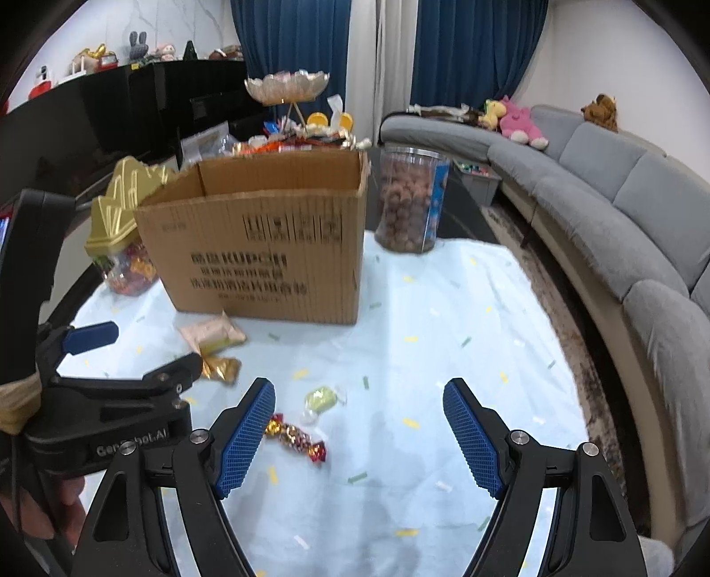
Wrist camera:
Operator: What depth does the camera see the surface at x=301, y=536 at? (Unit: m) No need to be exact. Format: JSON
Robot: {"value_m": 0.14}
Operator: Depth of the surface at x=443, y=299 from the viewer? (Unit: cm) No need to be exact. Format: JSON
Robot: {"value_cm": 33}
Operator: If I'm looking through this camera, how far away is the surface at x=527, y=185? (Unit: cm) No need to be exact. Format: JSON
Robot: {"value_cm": 104}
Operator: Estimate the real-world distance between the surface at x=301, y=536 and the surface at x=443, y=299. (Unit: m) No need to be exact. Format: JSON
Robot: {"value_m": 0.29}
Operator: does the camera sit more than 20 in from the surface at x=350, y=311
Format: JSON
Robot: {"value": false}
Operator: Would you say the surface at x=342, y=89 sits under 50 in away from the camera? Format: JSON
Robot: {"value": false}
